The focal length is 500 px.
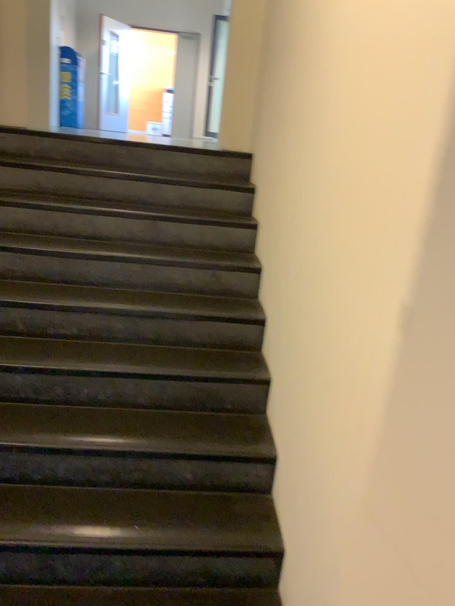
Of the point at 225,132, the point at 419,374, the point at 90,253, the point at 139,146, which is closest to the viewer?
the point at 419,374

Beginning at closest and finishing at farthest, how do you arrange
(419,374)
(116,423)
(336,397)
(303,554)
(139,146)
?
1. (419,374)
2. (336,397)
3. (303,554)
4. (116,423)
5. (139,146)

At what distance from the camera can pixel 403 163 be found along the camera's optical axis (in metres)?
0.95

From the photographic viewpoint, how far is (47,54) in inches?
135

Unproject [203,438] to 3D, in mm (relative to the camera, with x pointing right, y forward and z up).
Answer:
(-85, 1881, -531)

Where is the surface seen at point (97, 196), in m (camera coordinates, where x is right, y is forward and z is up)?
(-0.71, 2.77, 0.55)

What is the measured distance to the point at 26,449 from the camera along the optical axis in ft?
5.80

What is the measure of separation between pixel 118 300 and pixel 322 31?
1.37m

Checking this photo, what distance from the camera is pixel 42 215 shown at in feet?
8.43

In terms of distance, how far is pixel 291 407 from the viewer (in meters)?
1.63

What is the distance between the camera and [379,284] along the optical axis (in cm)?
103

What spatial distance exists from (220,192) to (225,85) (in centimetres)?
83

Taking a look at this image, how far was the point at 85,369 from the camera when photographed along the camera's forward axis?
1.99m

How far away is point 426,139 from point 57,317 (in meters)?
1.74

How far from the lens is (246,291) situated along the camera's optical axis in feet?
8.07

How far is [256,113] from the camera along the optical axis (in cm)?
303

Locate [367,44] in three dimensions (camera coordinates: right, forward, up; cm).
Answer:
(33, 117, 59)

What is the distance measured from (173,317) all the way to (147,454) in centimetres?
65

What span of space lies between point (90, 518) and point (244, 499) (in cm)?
54

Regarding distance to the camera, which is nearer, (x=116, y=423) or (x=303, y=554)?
(x=303, y=554)

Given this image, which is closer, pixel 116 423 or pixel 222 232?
pixel 116 423

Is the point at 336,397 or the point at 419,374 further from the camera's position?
the point at 336,397

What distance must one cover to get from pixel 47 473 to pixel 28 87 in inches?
97.3
